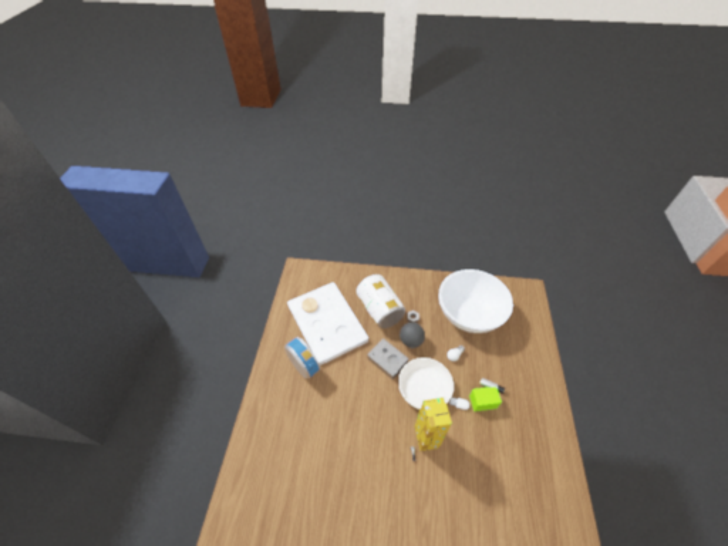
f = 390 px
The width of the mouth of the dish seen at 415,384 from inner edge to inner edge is 11 cm.
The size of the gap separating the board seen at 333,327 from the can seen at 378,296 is 3 cm.
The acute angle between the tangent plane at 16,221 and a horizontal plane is 90 degrees.
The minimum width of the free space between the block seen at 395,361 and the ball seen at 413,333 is 2 cm.
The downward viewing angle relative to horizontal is 51 degrees.
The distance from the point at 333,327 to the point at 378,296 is 13 cm.
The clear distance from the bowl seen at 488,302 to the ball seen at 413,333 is 6 cm.
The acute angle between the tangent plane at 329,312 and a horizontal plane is 0 degrees.
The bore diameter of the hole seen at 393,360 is 3 cm.
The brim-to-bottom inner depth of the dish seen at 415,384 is 2 cm.
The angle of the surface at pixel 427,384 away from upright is 90 degrees.
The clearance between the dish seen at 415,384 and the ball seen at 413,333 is 3 cm.
